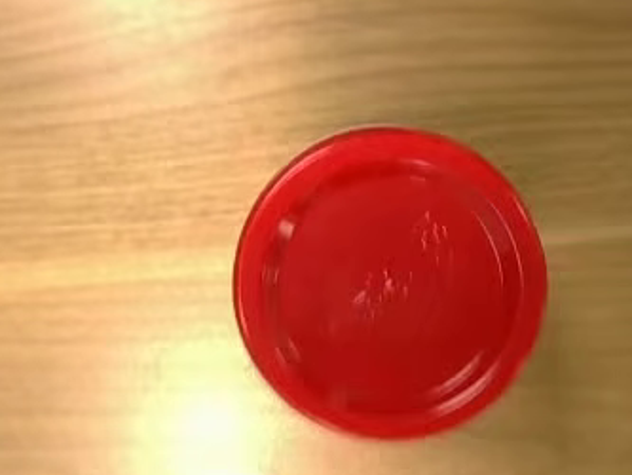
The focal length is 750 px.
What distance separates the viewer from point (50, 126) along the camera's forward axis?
0.264 m

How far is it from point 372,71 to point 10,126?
12.6 cm

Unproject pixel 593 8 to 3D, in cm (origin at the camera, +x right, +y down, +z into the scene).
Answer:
(9.2, -7.6, 25.0)

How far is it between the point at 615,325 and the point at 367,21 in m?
0.134

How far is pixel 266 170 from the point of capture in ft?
0.848

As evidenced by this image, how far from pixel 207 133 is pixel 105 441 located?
0.376 feet

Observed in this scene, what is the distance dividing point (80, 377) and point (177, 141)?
0.090m

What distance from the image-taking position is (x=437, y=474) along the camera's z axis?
0.836ft

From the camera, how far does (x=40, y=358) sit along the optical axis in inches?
10.43

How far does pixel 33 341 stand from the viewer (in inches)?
10.44

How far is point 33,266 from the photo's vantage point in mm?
265

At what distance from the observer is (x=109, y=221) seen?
0.263m

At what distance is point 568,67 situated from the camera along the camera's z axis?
0.251 metres

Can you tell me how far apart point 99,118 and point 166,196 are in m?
0.035

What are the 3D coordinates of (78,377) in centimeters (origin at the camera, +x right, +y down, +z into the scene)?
(-8.4, 5.0, 26.4)

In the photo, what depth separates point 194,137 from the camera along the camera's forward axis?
260 millimetres

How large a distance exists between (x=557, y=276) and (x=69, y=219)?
17.0cm

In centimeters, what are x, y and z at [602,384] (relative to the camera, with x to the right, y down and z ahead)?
(10.0, 5.1, 25.0)
